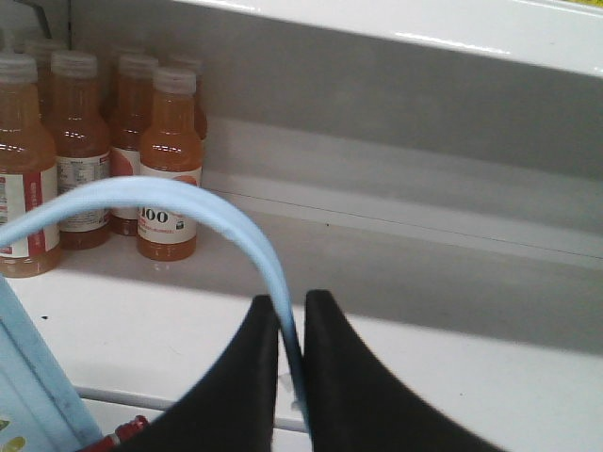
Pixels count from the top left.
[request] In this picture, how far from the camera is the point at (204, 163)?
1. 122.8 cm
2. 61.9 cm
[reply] 2. 61.9 cm
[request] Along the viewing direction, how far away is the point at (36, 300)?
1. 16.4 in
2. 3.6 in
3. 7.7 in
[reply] 1. 16.4 in
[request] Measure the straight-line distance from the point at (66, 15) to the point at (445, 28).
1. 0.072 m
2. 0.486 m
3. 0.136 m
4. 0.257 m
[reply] 2. 0.486 m
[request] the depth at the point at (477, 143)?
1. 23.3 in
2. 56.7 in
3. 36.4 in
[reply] 1. 23.3 in
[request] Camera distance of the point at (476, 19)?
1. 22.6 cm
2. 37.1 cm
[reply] 1. 22.6 cm
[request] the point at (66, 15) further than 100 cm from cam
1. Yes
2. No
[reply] 2. No
